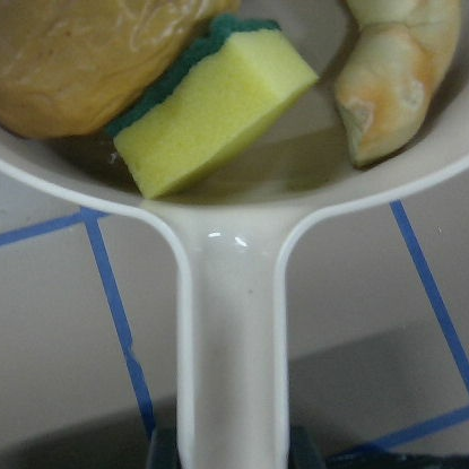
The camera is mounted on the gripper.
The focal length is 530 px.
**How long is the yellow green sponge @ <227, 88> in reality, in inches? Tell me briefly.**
Best guess, 3.1 inches.

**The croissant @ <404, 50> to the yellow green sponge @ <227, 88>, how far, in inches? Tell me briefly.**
2.8 inches

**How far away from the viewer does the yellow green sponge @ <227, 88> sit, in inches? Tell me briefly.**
7.6 inches, roughly.

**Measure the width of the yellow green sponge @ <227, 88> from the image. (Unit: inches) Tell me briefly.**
Around 1.6 inches, I'd say.

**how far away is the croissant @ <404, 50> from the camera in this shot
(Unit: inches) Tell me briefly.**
About 8.0 inches from the camera.

